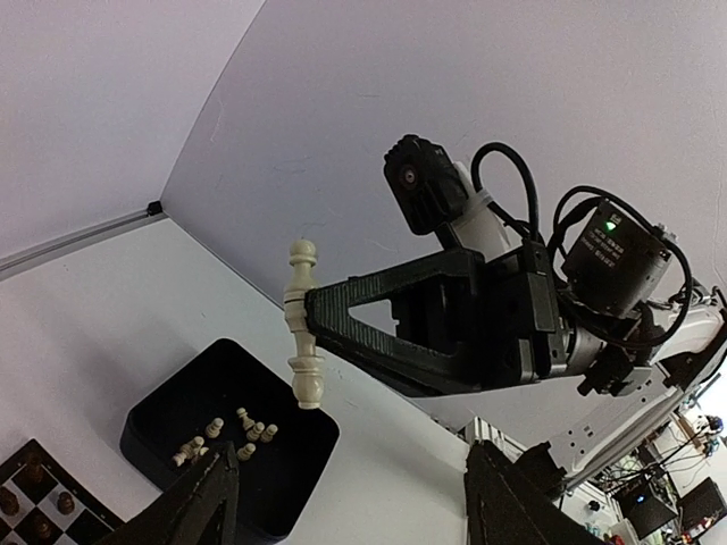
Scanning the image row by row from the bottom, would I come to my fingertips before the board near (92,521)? No.
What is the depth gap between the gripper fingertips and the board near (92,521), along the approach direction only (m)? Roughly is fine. Still 0.05 metres.
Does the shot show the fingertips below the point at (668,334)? Yes.
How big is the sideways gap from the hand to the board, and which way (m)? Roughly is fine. 0.22 metres left, more or less.
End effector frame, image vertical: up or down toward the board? Needs to go down.
